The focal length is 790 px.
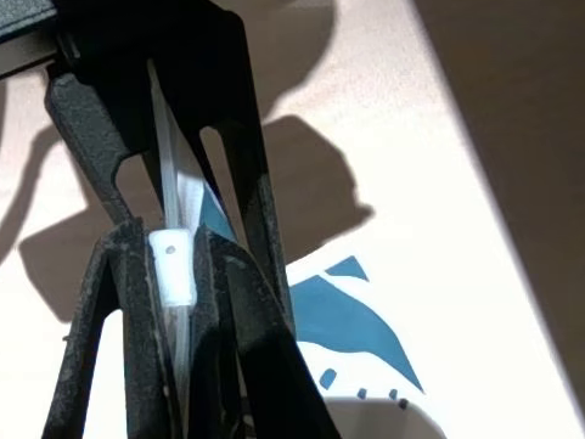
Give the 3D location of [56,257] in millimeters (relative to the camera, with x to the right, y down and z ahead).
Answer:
(-89, 14, 288)

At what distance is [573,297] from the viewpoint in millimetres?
287

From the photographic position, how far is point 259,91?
1.023ft

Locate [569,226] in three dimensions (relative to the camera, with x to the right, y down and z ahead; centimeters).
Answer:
(9.0, 0.3, 29.5)

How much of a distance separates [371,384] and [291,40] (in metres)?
0.135

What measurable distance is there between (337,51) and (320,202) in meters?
0.061

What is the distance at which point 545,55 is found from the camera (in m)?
0.317

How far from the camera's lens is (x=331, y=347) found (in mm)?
280

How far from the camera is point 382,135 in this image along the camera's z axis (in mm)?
306

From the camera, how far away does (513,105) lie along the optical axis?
1.018ft

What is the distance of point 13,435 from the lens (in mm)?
266

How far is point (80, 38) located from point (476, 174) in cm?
17.5

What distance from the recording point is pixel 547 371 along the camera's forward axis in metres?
0.278

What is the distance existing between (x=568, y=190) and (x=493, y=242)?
0.032m

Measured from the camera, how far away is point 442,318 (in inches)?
11.15

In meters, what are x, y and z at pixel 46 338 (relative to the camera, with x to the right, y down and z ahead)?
(-0.089, 0.043, 0.276)

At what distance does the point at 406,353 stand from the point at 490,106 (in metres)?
0.096
